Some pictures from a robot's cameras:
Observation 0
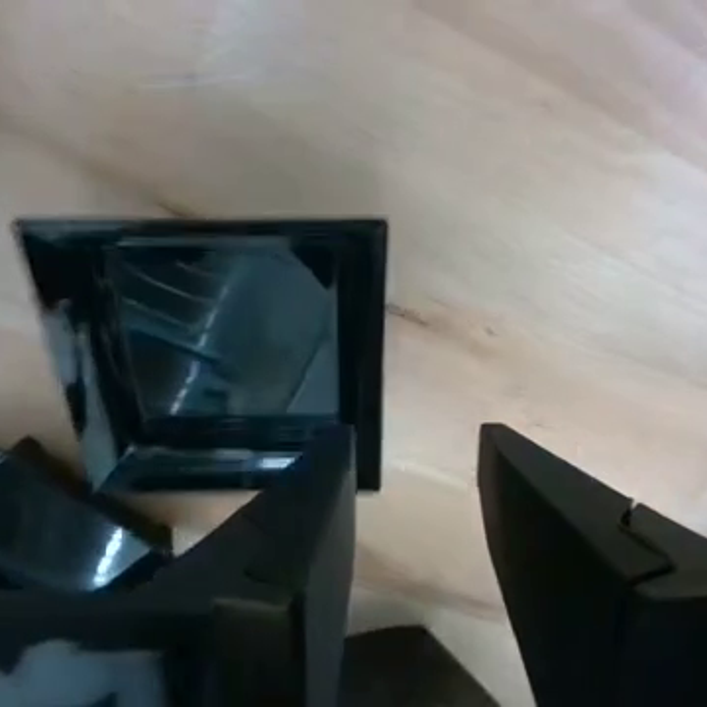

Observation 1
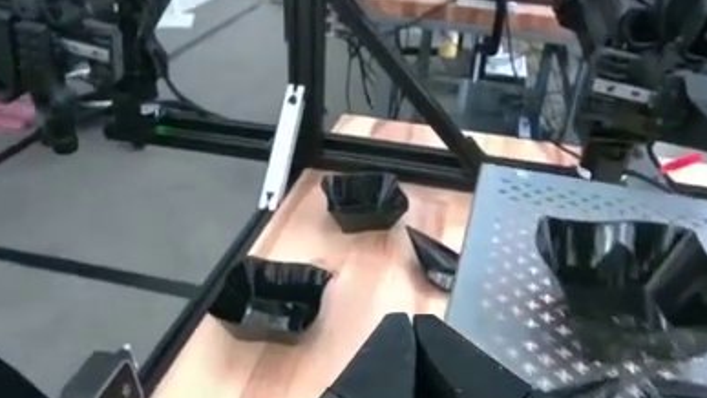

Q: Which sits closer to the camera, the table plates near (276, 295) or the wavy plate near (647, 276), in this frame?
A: The wavy plate
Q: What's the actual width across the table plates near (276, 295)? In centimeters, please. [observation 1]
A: 8.8cm
